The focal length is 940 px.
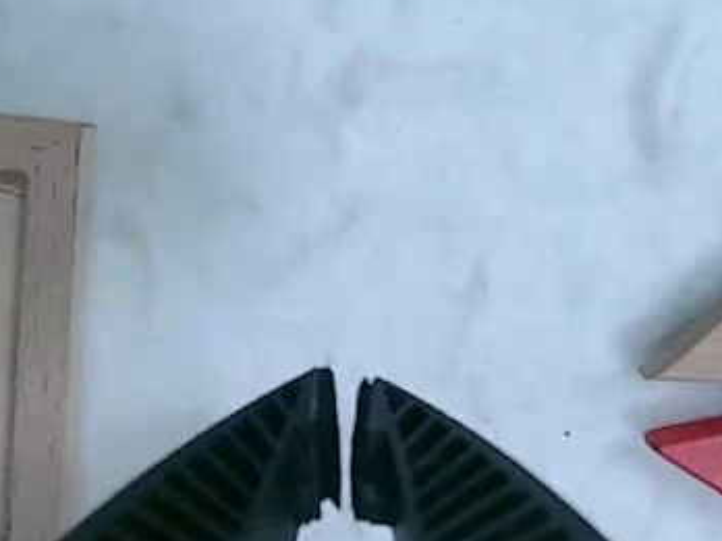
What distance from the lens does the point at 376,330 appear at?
171 mm

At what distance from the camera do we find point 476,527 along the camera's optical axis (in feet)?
0.330

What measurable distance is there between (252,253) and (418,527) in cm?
8.0

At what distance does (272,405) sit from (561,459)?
0.073m

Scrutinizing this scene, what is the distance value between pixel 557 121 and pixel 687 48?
0.080 ft

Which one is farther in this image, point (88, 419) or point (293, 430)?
point (88, 419)

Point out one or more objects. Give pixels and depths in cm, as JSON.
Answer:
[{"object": "wooden tray", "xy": [48, 326], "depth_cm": 17.3}]

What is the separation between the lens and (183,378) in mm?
176

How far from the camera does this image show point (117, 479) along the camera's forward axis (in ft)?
0.592

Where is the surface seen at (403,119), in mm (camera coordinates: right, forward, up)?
(7, 164, 27)

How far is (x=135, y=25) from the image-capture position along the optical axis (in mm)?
165

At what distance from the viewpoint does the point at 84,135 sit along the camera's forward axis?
166 millimetres

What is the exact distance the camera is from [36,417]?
0.176m

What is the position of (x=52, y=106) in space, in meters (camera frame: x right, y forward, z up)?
(-0.055, 0.168, 0.029)

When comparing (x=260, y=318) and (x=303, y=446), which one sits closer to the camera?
(x=303, y=446)

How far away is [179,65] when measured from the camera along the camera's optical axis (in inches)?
6.51
